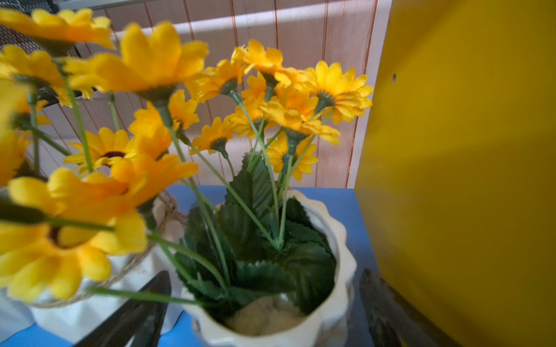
In the wrist camera's image, what's the vertical gap between the white ribbed sunflower pot at (72, 321) and the gripper's pointing direction (cm)? Round it.
Answer:
down by 3
Left or right: where is the white ribbed sunflower pot at (72, 321) relative to the jaws?
Answer:
left
Estimate the gripper-frame move that brings the fingertips to the bloom at (70, 27). Give it in cm. Round it.
Answer:
left by 7, then up by 10, then forward by 2
